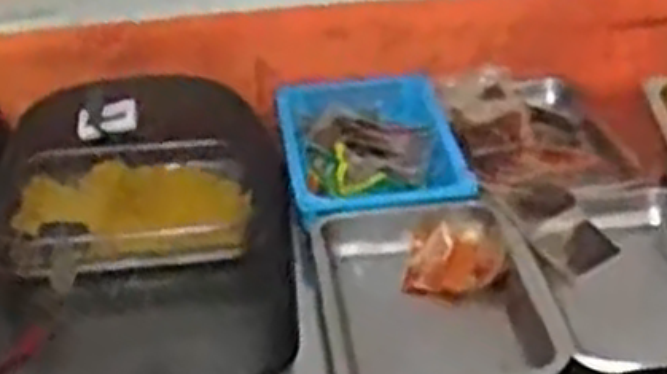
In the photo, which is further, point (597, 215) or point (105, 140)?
point (597, 215)

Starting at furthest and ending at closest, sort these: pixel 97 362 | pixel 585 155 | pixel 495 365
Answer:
pixel 585 155, pixel 97 362, pixel 495 365

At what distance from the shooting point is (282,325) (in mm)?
1225

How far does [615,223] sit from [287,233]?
0.356m

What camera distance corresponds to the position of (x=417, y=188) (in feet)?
4.328

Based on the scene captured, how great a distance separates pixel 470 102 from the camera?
150.2 centimetres

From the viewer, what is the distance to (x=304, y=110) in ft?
4.886

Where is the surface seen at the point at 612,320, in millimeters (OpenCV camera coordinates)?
(262, 126, 1105)

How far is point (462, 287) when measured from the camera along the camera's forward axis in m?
1.208

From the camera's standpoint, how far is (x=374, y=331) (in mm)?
1153

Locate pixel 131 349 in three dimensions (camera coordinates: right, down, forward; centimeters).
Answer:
(-20.7, 16.6, 119.0)

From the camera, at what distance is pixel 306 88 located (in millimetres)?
1533

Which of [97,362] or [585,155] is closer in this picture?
[97,362]

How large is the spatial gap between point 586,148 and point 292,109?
1.218ft

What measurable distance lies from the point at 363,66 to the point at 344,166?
0.211 m

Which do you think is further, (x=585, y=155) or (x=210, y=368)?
(x=585, y=155)

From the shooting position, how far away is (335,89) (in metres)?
1.532

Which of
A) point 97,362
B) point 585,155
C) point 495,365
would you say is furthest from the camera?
point 585,155

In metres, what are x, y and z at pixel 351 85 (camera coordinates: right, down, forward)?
(0.023, -0.133, 1.530)

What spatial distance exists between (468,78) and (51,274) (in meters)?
0.661

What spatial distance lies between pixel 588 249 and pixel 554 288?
9.3cm

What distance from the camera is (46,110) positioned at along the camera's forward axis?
1289 millimetres

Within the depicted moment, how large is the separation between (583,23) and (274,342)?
2.054 feet
